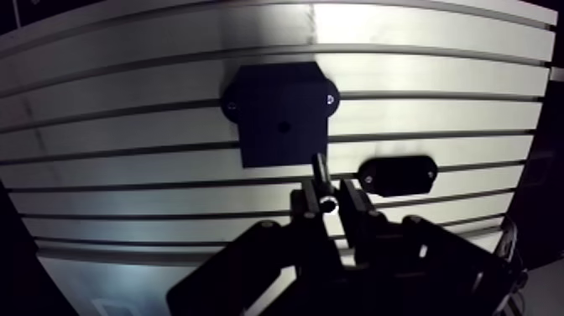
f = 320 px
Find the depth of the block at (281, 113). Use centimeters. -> Its depth is about 25.6 cm.
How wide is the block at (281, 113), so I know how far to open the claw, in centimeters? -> About 10.8 cm, judging by the image.
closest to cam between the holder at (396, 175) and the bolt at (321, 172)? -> Pretty sure it's the bolt.
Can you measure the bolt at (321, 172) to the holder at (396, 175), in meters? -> 0.200 m or so.
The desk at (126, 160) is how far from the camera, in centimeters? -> That's 35.8 cm.
